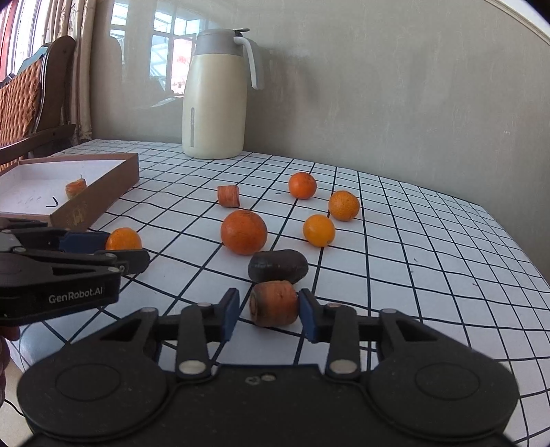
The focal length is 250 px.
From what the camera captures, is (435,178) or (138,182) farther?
(435,178)

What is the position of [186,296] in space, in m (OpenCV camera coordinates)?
(-0.063, 0.048, 0.185)

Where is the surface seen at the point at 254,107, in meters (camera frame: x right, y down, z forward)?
(-0.033, -0.296, 0.555)

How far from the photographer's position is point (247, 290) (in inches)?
7.80

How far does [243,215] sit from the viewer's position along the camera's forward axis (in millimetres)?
231

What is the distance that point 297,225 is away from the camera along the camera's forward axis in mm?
297

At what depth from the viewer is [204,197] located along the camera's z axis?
340mm

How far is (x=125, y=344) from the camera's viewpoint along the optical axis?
0.198ft

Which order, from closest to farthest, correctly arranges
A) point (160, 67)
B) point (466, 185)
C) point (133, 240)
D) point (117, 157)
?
point (133, 240) → point (117, 157) → point (466, 185) → point (160, 67)

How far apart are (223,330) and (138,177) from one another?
366 millimetres

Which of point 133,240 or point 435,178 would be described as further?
point 435,178

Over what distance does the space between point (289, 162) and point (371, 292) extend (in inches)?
14.83

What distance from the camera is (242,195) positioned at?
1.175 ft

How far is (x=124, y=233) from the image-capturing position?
0.19m

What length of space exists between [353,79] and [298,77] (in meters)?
0.12

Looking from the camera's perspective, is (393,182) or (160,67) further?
(160,67)

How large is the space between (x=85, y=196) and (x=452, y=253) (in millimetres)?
452

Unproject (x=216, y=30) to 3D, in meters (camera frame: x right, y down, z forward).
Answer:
(-0.101, -0.389, 0.371)

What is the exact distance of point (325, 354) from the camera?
15.0 cm

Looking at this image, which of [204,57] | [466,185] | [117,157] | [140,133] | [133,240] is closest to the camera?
[133,240]

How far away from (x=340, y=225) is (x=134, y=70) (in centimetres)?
73.8

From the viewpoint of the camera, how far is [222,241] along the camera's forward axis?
0.24 metres

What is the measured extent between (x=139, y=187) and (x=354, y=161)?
0.45 meters
